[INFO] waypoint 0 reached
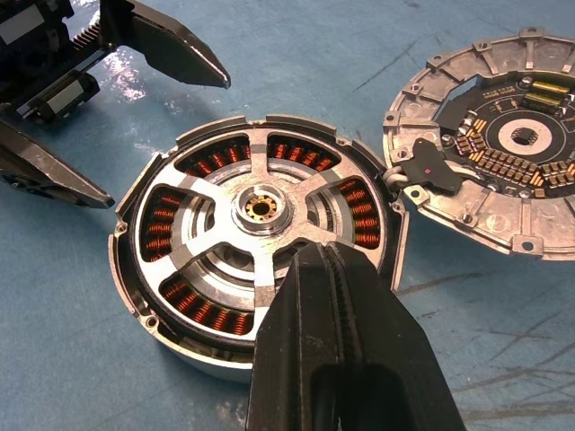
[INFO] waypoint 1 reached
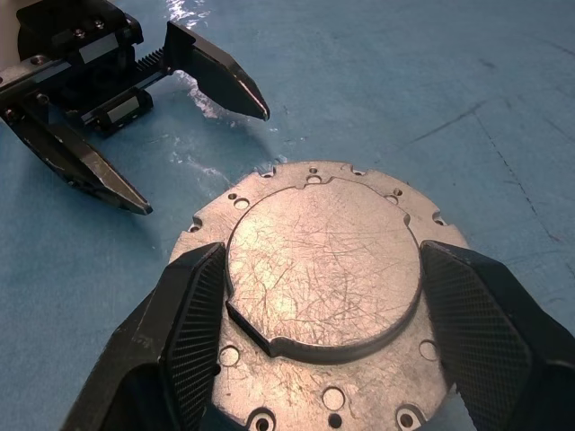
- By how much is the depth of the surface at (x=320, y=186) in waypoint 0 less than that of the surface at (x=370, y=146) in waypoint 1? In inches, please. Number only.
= 2.5
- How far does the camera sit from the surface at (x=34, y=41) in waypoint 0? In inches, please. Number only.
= 5.5
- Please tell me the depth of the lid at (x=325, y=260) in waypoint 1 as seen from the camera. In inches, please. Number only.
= 4.0
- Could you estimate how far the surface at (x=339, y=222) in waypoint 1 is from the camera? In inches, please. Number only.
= 4.3
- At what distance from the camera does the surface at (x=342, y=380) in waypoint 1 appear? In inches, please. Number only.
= 3.4
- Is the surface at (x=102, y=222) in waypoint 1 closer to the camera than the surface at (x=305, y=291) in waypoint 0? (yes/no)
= no
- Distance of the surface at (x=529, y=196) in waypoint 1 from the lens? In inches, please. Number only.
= 6.8
